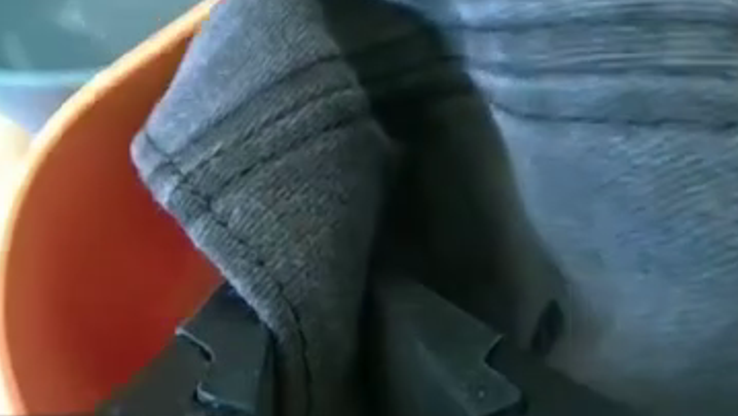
Depth of the crown at (671, 17) from the viewer (inches)? Reply in plain English.

The distance between the camera and the crown at (671, 17) comes out to 3.6 inches.

distance from camera to the grey cap at (301, 202) (inches)? Reply in plain English.

Along the camera's viewing axis, the grey cap at (301, 202) is 3.4 inches out.

Where along the depth axis is the surface at (329, 176), counting from the camera (inches)? Reply in plain English.

The distance between the lens and the surface at (329, 176) is 3.5 inches.

Is the surface at (42, 386) more distant from the camera than 2 inches?

Yep.

how much further back is the surface at (31, 390) compared to the surface at (188, 326)
In inches, please. Reply in plain English.

Taking the surface at (188, 326) as the reference, the surface at (31, 390) is farther away by 1.7 inches.

If I'm looking through this camera, how far away is the surface at (718, 128) (inches)? Reply in plain English.

Seen from the camera, the surface at (718, 128) lies at a depth of 3.6 inches.

Measure the grey cap at (301, 202) to the crown at (671, 17), straight line. In inches, please. Reply in plain English.

In the real scene, the grey cap at (301, 202) and the crown at (671, 17) are separated by 2.1 inches, point to point.

distance the surface at (329, 176) and the surface at (718, 128)
In inches, please. Reply in plain English.

The 3D distance between the surface at (329, 176) and the surface at (718, 128) comes to 2.0 inches.

